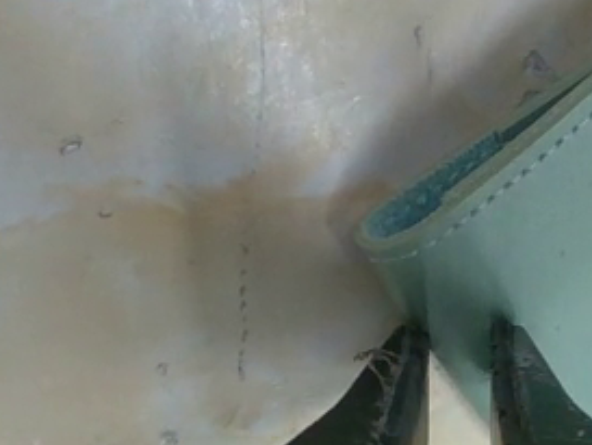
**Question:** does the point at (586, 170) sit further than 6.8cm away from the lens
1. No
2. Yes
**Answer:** 2.

